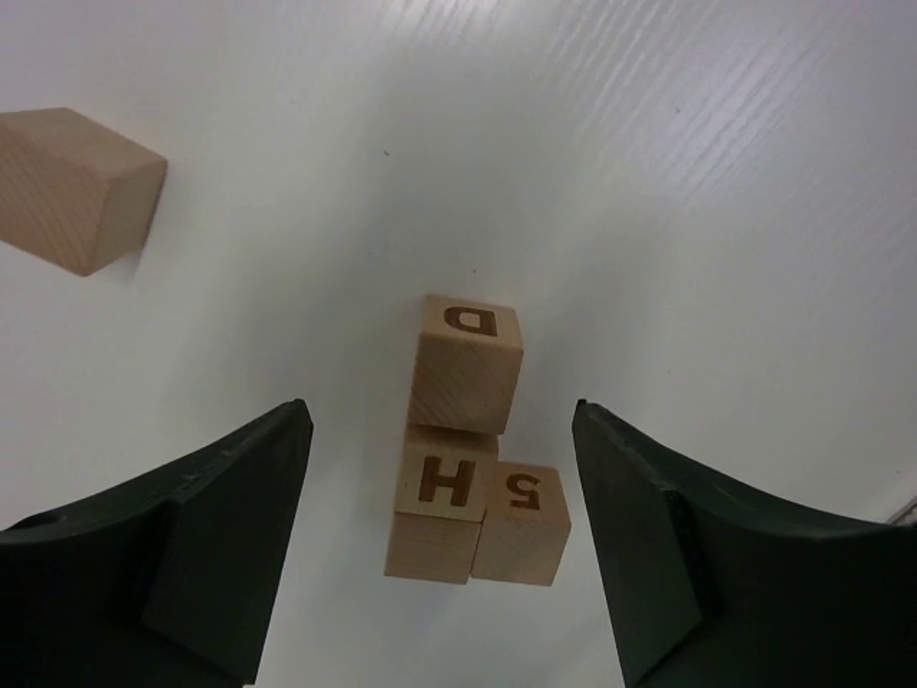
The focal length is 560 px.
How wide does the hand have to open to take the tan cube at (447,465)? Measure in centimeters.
2.9 centimeters.
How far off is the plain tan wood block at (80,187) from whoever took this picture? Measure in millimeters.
135 millimeters.
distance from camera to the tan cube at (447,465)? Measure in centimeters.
17.3 centimeters.
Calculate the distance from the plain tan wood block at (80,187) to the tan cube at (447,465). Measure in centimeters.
12.2 centimeters.
